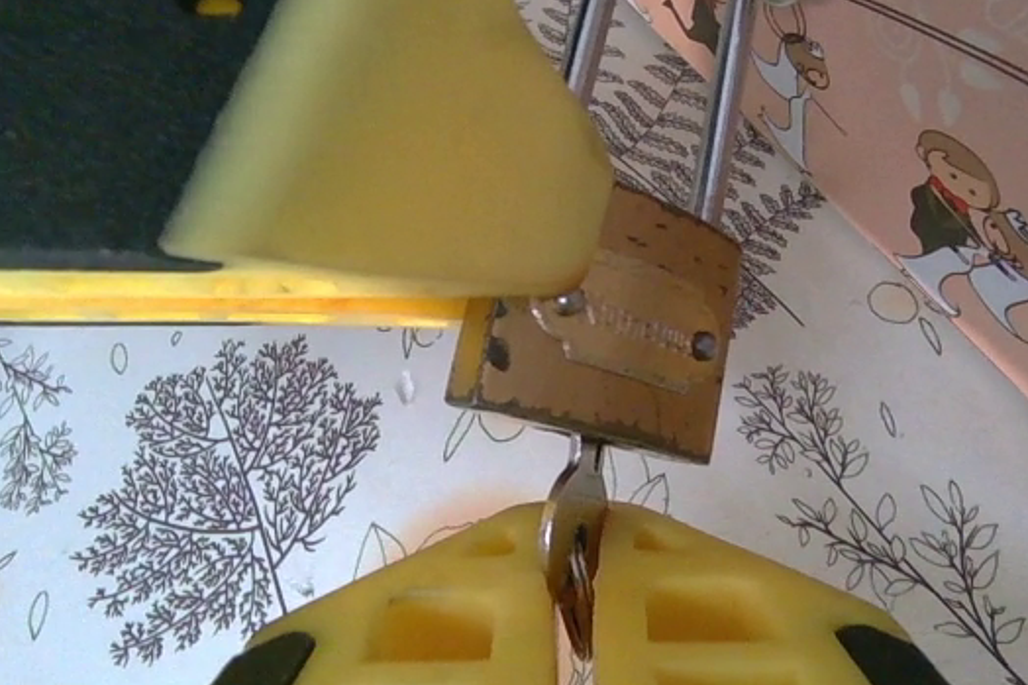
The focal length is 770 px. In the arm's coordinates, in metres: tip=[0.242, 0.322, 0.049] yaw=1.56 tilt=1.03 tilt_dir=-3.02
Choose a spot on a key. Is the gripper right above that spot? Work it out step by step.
Key: at (571, 515)
Going straight down, the gripper lands at: (617, 592)
Offset right in the image ≈ 0.003 m
Offset up in the image ≈ 0.000 m
Image right, in the arm's axes = (cos(yaw), sin(yaw)) = (cos(1.56), sin(1.56)) = (0.011, 1.000)
Image up, in the arm's axes = (-sin(yaw), cos(yaw)) = (-1.000, 0.011)
Move = offset right * image right + offset up * image up = 0.003 * (0.011, 1.000) + 0.000 * (-1.000, 0.011) = (0.000, 0.003) m
Goal = tip + move = (0.242, 0.322) + (0.000, 0.003) = (0.242, 0.325) m
Length of the move = sqrt(0.000^2 + 0.003^2) = 0.003 m
Lined up (within 0.02 m)? 0.003 < 0.02, so yes
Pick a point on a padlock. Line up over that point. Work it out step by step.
Padlock: at (607, 324)
Going straight down, the gripper lands at: (617, 592)
Offset right in the image ≈ 0.010 m
Offset up in the image ≈ 0.014 m
Image right, in the arm's axes = (cos(yaw), sin(yaw)) = (cos(1.56), sin(1.56)) = (0.011, 1.000)
Image up, in the arm's axes = (-sin(yaw), cos(yaw)) = (-1.000, 0.011)
Move = offset right * image right + offset up * image up = 0.010 * (0.011, 1.000) + 0.014 * (-1.000, 0.011) = (-0.014, 0.010) m
Goal = tip + move = (0.242, 0.322) + (-0.014, 0.010) = (0.228, 0.332) m
Length of the move = sqrt((-0.014)^2 + 0.010^2) = 0.017 m
Already lined up (within 0.02 m)? 0.017 < 0.02, so yes
